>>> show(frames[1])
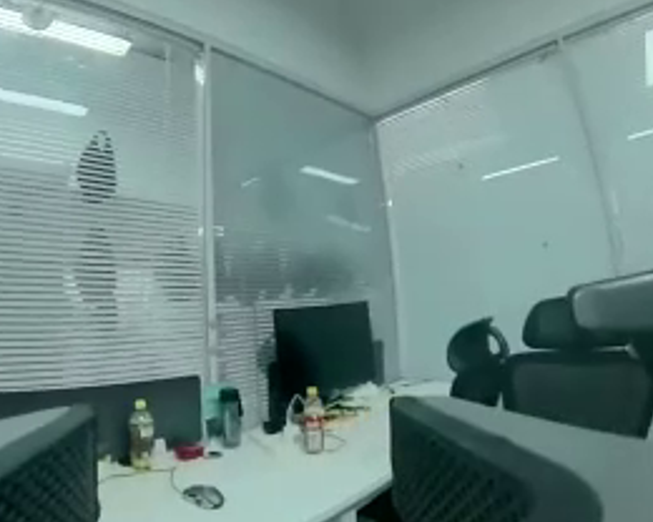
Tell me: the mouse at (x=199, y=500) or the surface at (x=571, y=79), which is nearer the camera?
mouse at (x=199, y=500)
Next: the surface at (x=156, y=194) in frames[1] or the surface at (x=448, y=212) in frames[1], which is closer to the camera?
surface at (x=156, y=194) in frames[1]
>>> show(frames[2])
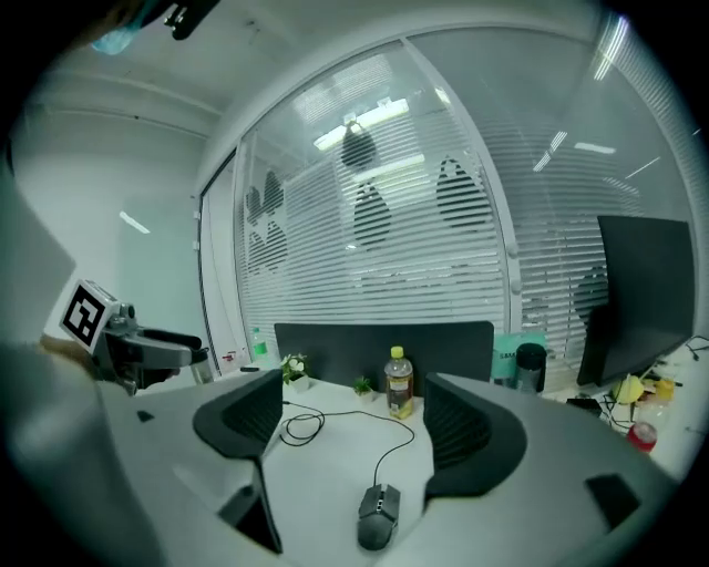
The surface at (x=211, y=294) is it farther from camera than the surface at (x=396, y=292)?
yes
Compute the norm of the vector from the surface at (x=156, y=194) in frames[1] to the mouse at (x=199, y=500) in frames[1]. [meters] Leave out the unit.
0.97
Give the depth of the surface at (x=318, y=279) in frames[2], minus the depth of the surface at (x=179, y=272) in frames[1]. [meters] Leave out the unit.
-0.61
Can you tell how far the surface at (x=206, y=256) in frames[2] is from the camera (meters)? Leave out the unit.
1.33
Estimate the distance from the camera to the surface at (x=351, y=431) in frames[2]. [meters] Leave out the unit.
0.36
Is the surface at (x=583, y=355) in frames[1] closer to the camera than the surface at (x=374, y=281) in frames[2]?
no
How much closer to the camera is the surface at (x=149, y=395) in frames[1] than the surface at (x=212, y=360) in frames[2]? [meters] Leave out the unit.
0.22
